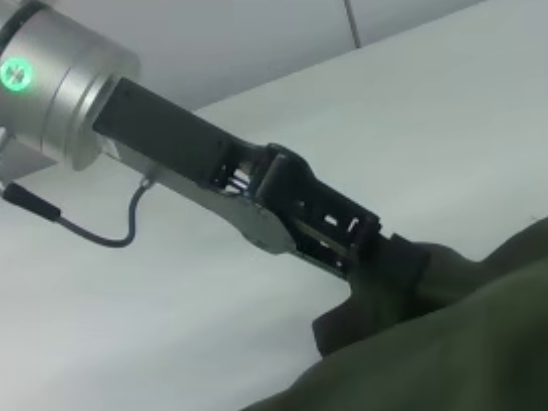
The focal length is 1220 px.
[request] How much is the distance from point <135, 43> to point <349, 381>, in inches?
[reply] 16.9 in.
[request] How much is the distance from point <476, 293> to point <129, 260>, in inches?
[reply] 9.2 in.
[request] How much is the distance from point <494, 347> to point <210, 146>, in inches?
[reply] 5.5 in.
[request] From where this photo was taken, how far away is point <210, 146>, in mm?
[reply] 497 mm.
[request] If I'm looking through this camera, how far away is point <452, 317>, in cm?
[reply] 49.3 cm.
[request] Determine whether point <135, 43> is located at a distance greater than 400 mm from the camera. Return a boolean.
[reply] True
